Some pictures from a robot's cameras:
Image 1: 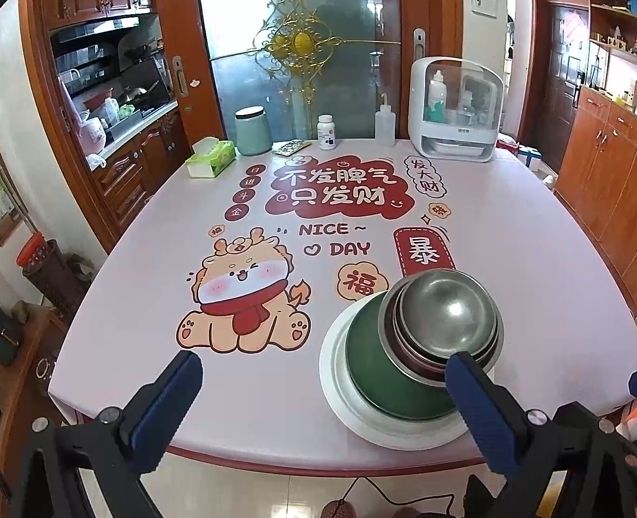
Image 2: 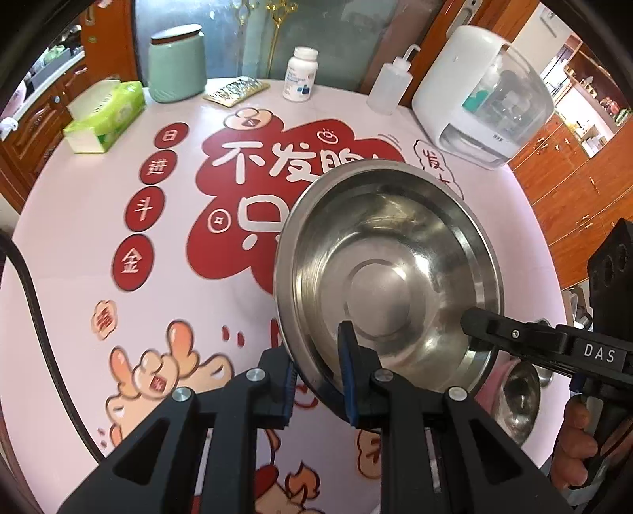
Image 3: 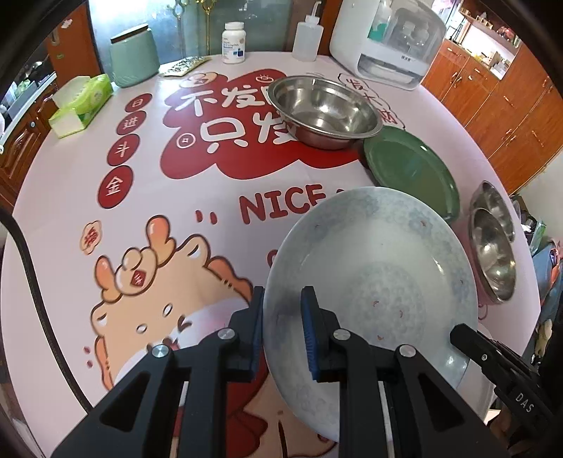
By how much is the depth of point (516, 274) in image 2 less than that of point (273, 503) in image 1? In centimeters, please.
39.5 centimetres
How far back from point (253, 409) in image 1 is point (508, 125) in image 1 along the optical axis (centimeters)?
230.6 centimetres
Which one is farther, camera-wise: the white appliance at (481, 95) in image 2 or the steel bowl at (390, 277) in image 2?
the white appliance
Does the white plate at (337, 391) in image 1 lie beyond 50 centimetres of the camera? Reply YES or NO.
NO
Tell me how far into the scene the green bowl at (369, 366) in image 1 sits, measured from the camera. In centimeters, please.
30.9 centimetres
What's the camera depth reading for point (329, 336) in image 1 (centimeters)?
36.9 centimetres
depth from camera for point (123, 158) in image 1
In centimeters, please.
137.4 centimetres
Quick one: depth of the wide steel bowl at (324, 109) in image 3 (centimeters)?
27.7 centimetres
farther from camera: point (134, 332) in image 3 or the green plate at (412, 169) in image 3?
the green plate at (412, 169) in image 3
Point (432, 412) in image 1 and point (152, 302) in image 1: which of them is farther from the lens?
point (152, 302) in image 1
